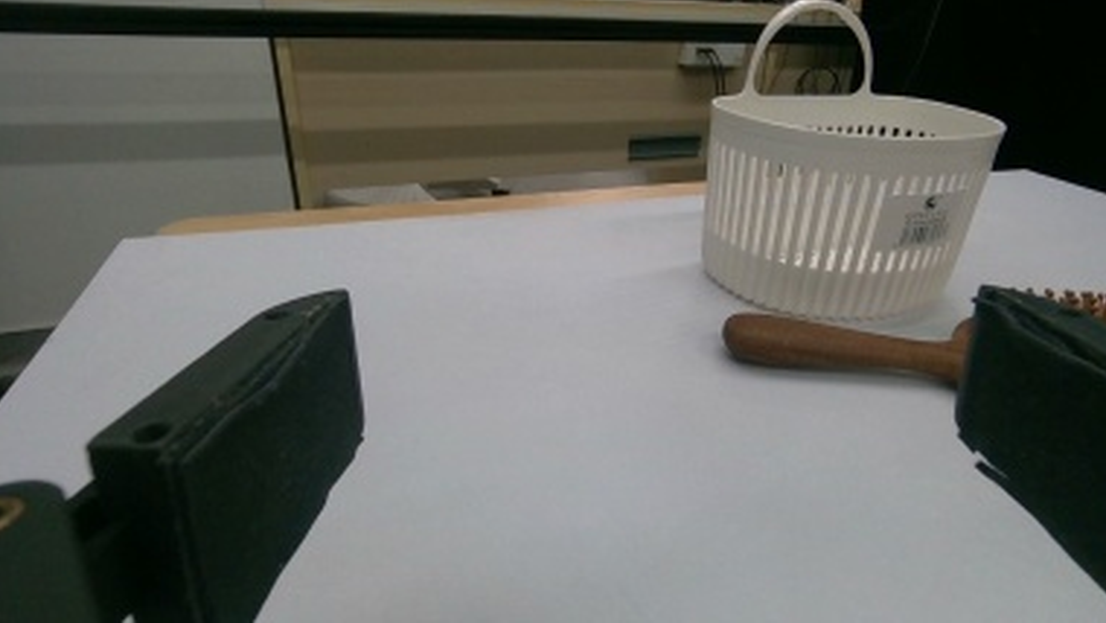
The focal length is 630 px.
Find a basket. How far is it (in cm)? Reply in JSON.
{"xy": [845, 173], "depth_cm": 29.9}
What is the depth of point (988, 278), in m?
0.401
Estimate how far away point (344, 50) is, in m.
1.301
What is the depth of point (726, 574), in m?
0.190
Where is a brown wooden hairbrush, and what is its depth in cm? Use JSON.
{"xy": [772, 339], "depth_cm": 28.9}
